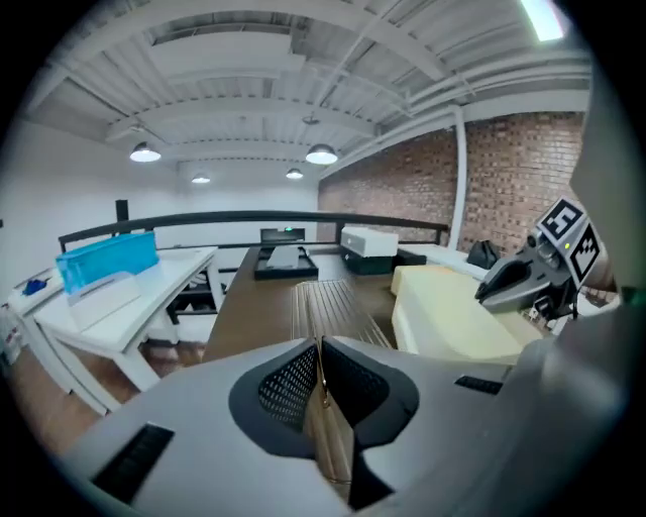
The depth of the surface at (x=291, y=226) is 6.12 meters.
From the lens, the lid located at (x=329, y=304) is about 0.38 meters away.
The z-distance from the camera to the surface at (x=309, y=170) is 5.04 meters.
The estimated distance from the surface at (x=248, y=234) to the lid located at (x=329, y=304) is 5.37 meters.
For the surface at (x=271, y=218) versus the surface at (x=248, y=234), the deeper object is the surface at (x=248, y=234).
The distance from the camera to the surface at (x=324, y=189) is 5.15 meters.
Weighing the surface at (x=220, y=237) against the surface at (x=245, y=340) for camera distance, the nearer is the surface at (x=245, y=340).
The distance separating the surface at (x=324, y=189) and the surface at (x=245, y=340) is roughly 5.53 meters.
